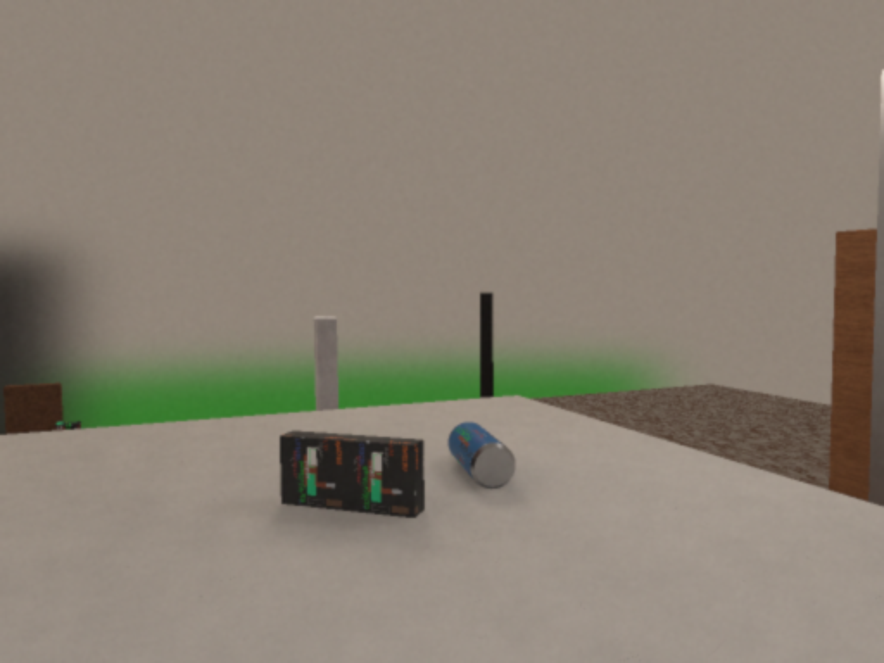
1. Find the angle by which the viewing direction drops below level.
4°.
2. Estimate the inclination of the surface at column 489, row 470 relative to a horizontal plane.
90°.
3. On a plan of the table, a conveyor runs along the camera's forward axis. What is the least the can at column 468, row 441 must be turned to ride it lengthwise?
11°.
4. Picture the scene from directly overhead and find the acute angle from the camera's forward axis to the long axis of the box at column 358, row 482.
70°.
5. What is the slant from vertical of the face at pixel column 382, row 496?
0°.
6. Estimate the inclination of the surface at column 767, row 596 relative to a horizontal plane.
0°.
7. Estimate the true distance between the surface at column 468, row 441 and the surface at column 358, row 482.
168 mm.
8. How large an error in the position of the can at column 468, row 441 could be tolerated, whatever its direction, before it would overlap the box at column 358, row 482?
85 mm.
